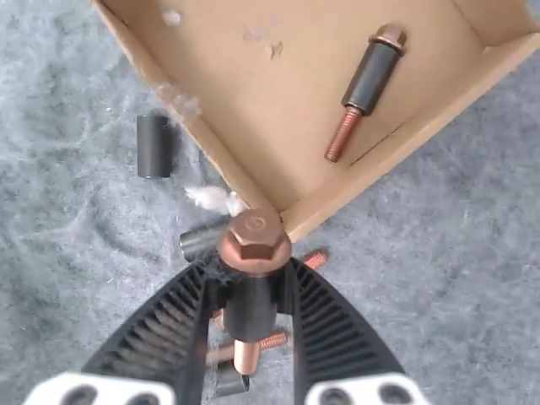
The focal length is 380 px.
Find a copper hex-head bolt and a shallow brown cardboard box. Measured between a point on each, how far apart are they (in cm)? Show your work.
Copper hex-head bolt: pixel (385, 50), depth ≈ 20.1 cm
Shallow brown cardboard box: pixel (265, 126), depth ≈ 22.1 cm
Difference in the image plane ≈ 7.3 cm
Depth difference = 22.1 - 20.1 = 2.0 cm
Distance = √(difference in the image plane² + depth difference²) = √(7.3² + 2.0²) = 7.6 cm
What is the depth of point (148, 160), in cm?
21.3
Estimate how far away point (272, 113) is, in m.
0.221
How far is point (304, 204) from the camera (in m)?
0.212
